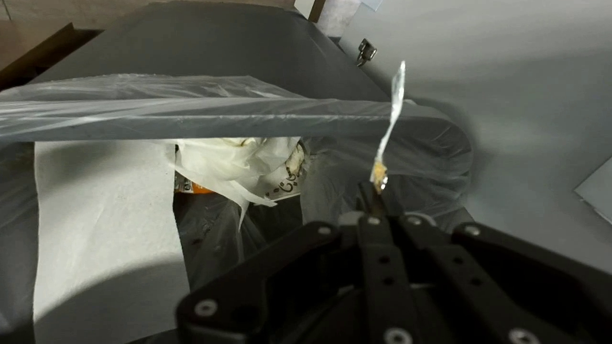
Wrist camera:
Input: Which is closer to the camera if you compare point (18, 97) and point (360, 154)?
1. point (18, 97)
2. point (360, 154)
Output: 1
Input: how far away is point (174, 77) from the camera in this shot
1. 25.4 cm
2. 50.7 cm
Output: 1
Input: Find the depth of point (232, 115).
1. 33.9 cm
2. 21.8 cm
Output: 2
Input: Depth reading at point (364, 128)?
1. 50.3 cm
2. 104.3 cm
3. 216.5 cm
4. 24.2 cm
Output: 4
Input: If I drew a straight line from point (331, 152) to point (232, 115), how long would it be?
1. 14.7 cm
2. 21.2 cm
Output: 2
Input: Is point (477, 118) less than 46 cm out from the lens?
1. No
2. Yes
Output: 2
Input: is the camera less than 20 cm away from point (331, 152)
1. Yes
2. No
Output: 2
